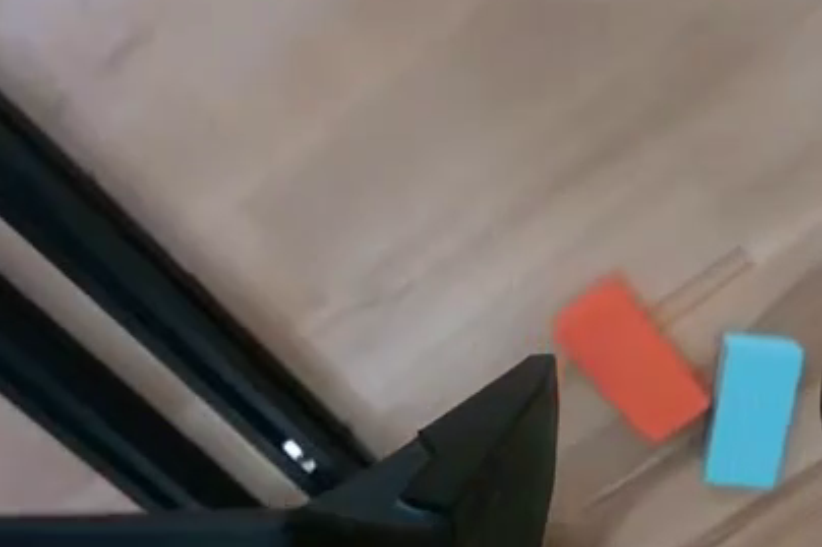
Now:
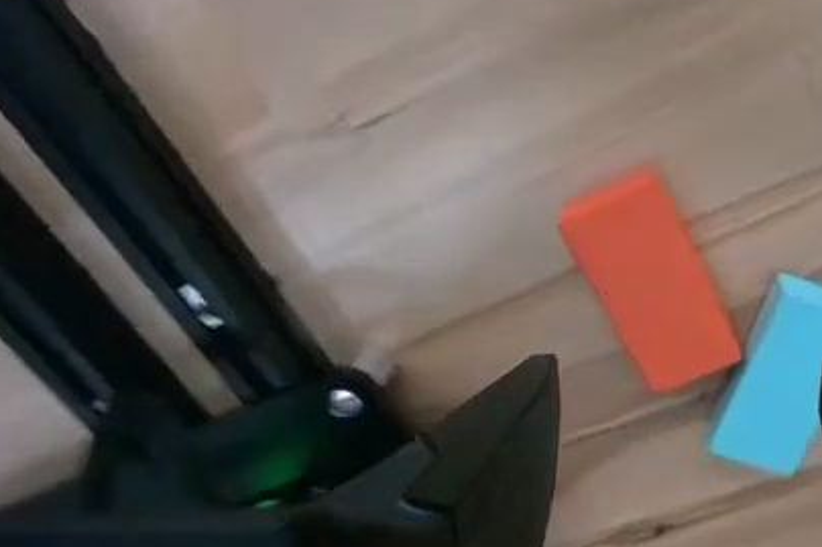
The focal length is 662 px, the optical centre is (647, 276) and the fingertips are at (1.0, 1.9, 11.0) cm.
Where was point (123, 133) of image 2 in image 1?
[224, 338]
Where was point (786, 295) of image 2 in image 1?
[732, 349]
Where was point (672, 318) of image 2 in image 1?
[652, 385]
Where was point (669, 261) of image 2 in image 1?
[641, 341]
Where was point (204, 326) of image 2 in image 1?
[304, 472]
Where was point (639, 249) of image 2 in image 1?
[617, 338]
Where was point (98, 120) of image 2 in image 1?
[203, 331]
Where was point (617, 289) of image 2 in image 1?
[607, 372]
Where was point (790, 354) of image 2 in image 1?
[746, 393]
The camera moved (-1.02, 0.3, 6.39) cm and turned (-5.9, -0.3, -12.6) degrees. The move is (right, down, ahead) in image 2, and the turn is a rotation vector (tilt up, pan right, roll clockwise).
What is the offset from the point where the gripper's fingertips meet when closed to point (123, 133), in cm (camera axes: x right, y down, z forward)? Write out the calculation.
Match in image 1: (224, 338)
Lens distortion: small
Without the rotation = (224, 338) rotated by (5.9, 0.3, 12.6) degrees = (232, 177)
Shift in x = 232 - 123 = 109 px
Pixels from centre = 232 - 647 = -415 px
Depth = (focal length * move right - pixels from centre * move ahead) / shift = (662 * (-1.02) - (-415) * 6.39) / 109 = (-675.24 - (-2651.85)) / 109 = 1976.61 / 109 = 18.1 cm
Right of the camera: about -14.5 cm
Down from the camera: about -4.0 cm
Offset = (right, down, depth) - fingertips = (-14.5, -4.0, 18.1) - (1.0, 1.9, 11.0) = (-15.5, -5.9, 7.1) cm
If I closed now, would that point be between the fingertips? no
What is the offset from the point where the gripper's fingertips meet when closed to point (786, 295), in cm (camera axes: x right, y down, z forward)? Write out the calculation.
Match in image 1: (732, 349)
Lens distortion: small
Without the rotation = (732, 349) rotated by (5.9, 0.3, 12.6) degrees = (724, 298)
Shift in x = 724 - 786 = -62 px
Pixels from centre = 724 - 647 = 77 px
Depth = (focal length * move right - pixels from centre * move ahead) / shift = (662 * (-1.02) - 77 * 6.39) / (-62) = (-675.24 - 492.03) / (-62) = -1167.27 / (-62) = 18.8 cm
Right of the camera = (x - centre x) * depth / focal length = (786 - 647) * 18.8 / 662 = 3.9 cm
Down from the camera = (y - centre y) * depth / focal length = (295 - 276) * 18.8 / 662 = 0.5 cm
Offset = (right, down, depth) - fingertips = (3.9, 0.5, 18.8) - (1.0, 1.9, 11.0) = (2.9, -1.4, 7.8) cm
If I closed now, would that point be between the fingertips? no
